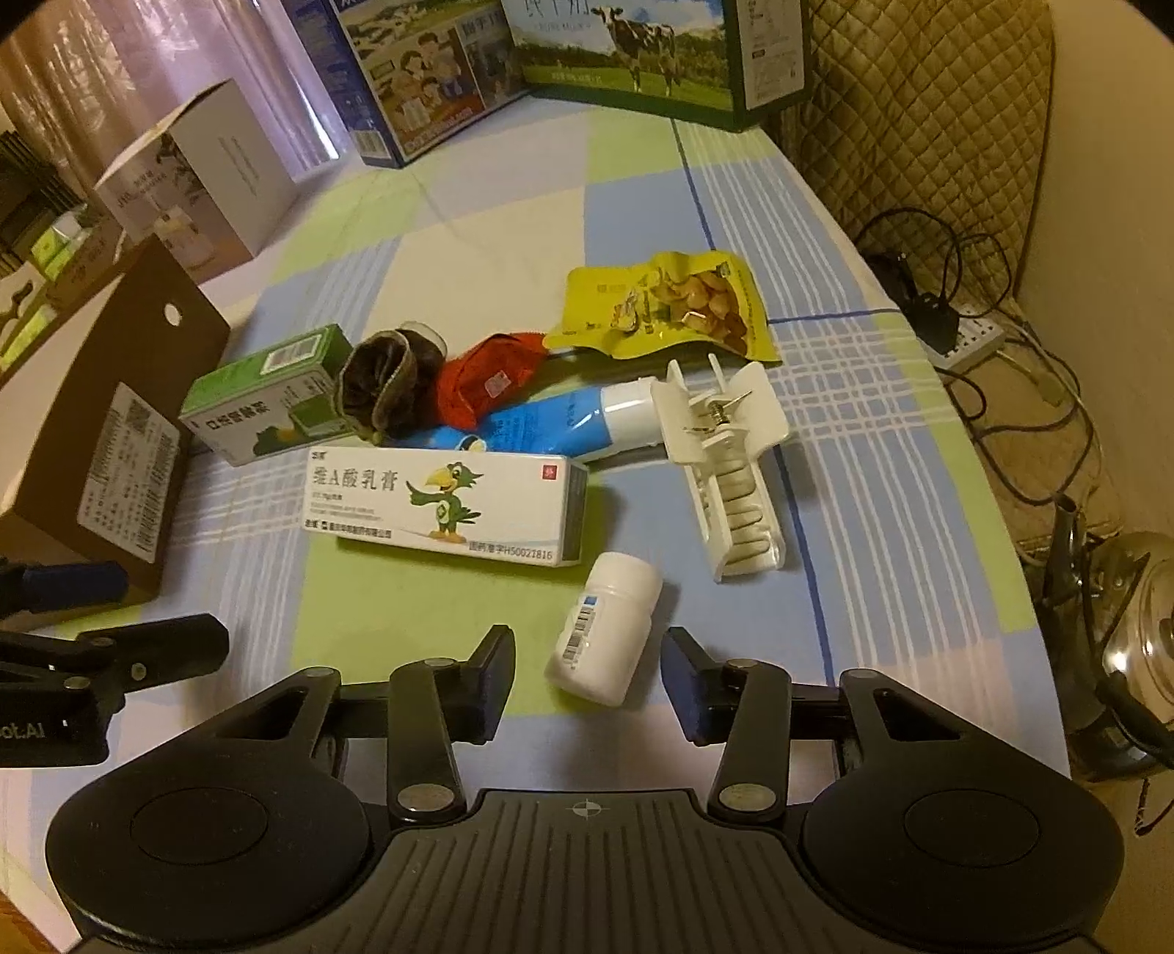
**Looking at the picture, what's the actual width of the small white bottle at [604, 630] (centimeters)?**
2.5 centimeters.

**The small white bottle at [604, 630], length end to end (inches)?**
1.8 inches.

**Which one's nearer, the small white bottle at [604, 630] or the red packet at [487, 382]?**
The small white bottle.

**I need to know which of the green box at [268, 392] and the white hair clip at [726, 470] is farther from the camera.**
The green box.

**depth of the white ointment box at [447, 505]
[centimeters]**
19.7 centimeters.

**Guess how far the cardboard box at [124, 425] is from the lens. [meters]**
0.243 meters.

